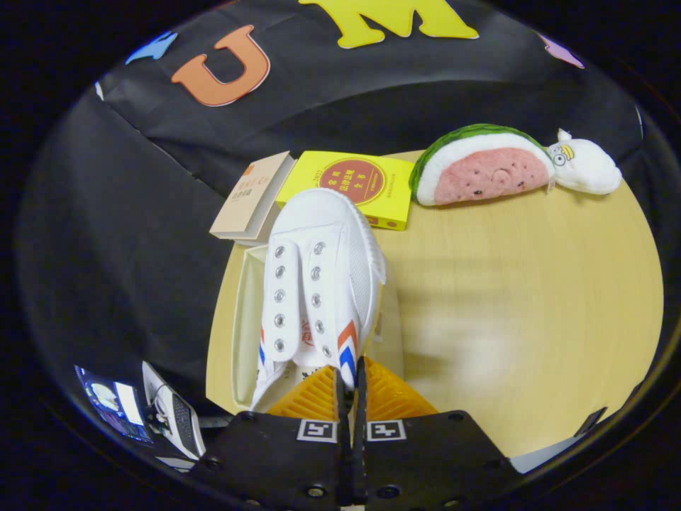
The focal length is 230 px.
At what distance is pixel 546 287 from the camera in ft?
0.807

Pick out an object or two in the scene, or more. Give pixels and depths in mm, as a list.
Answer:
- open storage box (242,319): 279 mm
- white shoe (316,284): 141 mm

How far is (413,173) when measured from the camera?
38.4cm

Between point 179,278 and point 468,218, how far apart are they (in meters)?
0.926

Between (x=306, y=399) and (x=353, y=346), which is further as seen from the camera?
(x=353, y=346)

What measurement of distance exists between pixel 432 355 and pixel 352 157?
1.513ft

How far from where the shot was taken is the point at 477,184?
0.316 metres

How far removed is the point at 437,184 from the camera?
1.127 ft

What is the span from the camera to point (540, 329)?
222 millimetres

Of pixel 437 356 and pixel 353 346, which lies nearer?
pixel 353 346

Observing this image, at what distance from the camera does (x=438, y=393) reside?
0.824ft

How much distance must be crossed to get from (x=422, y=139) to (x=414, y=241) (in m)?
0.382

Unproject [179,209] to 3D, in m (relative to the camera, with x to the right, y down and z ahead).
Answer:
(-0.616, -0.202, 0.693)

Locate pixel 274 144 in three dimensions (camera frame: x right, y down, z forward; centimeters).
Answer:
(-21.2, -39.5, 61.1)

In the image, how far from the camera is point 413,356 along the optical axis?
297 millimetres

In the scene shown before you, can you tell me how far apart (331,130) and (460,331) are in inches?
24.81

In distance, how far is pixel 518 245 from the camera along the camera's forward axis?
0.302m

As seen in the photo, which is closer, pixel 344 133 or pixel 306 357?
pixel 306 357
